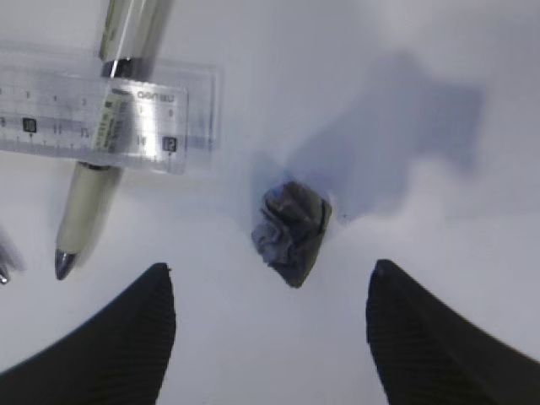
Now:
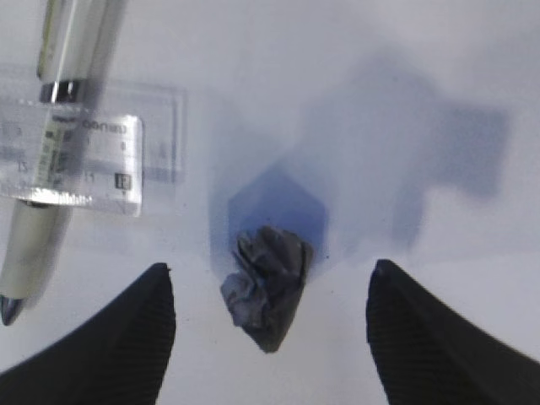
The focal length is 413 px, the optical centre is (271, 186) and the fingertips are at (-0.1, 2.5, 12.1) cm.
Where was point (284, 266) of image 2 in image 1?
[306, 215]
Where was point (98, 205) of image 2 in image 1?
[146, 166]
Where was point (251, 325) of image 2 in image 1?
[278, 261]
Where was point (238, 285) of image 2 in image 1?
[266, 232]
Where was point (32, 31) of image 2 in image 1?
[98, 18]
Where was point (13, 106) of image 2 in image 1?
[80, 81]
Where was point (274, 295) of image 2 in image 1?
[298, 239]
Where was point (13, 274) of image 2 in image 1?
[69, 230]
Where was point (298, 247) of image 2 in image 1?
[318, 201]
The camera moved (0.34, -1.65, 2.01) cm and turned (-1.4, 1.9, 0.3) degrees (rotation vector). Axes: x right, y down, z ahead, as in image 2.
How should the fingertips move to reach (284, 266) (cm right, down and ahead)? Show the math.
Same point in image 1: (306, 215)
Lens distortion: small
Corrected for the turn = (306, 215) rotated by (1.4, -1.9, -0.3) degrees = (292, 205)
Disparity in y = 205 − 266 = -61 px
Pixels from centre = 205 − 186 = 19 px
Depth = (focal length × move down − pixels from centre × move ahead) / disparity = (413 × (-1.65) − 19 × 2.01) / (-61) = (-681.45 − 38.19) / (-61) = -719.64 / (-61) = 11.8 cm
Right of the camera = (x − centre x) × depth / focal length = (284 − 271) × 11.8 / 413 = 0.4 cm
Down from the camera = (y − centre y) × depth / focal length = (266 − 186) × 11.8 / 413 = 2.3 cm
Offset = (right, down, depth) − fingertips = (0.4, 2.3, 11.8) − (-0.1, 2.5, 12.1) = (0.5, -0.2, -0.3) cm
Would the fingertips close on that exact spot? yes
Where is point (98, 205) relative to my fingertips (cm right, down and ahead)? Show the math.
Same point in image 1: (146, 166)
Lens distortion: small
Corrected for the turn = (146, 166) rotated by (1.4, -1.9, -0.3) degrees = (131, 156)
Disparity in y = 156 − 205 = -49 px
Pixels from centre = 156 − 186 = -30 px
Depth = (focal length × move down − pixels from centre × move ahead) / disparity = (413 × (-1.65) − (-30) × 2.01) / (-49) = (-681.45 − (-60.3)) / (-49) = -621.15 / (-49) = 12.7 cm
Right of the camera = (x − centre x) × depth / focal length = (98 − 271) × 12.7 / 413 = -5.3 cm
Down from the camera = (y − centre y) × depth / focal length = (205 − 186) × 12.7 / 413 = 0.6 cm
Offset = (right, down, depth) − fingertips = (-5.3, 0.6, 12.7) − (-0.1, 2.5, 12.1) = (-5.2, -1.9, 0.6) cm
Would the fingertips close on that exact spot? no
